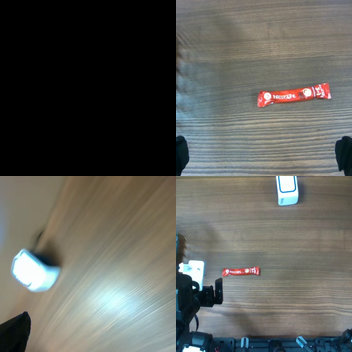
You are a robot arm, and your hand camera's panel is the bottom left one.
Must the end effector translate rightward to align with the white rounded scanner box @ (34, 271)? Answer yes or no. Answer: no
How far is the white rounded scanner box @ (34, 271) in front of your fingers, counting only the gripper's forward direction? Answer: 0.357 m ahead.
